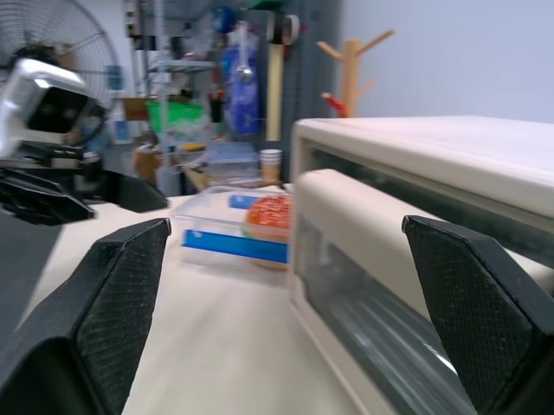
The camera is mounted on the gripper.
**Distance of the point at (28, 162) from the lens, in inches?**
9.2 in

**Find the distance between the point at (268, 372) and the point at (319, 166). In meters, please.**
0.170 m

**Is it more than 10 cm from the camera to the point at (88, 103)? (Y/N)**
Y

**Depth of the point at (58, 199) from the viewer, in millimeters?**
201 mm

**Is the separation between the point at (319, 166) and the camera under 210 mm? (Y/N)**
N

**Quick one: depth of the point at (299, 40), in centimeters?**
96.8 cm

